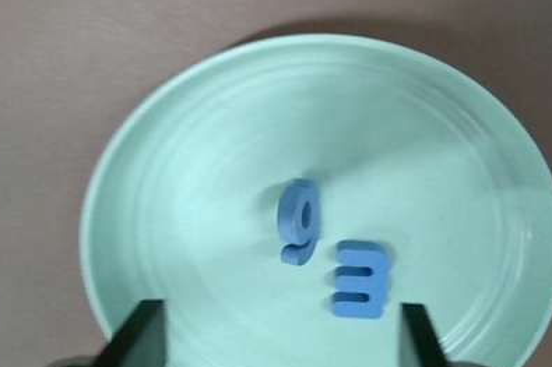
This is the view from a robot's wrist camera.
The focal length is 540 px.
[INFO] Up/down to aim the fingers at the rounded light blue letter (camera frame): up
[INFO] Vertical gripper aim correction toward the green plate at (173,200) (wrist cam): up
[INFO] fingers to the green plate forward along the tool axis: 78mm
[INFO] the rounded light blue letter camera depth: 223mm
